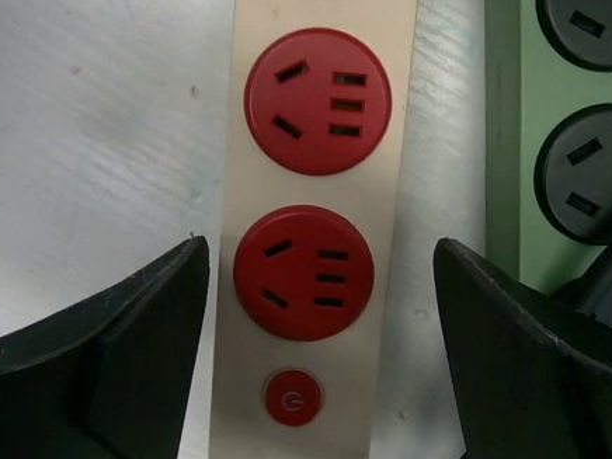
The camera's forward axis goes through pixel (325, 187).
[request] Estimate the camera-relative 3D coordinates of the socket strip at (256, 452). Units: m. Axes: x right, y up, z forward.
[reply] (-0.019, -0.074, 0.153)
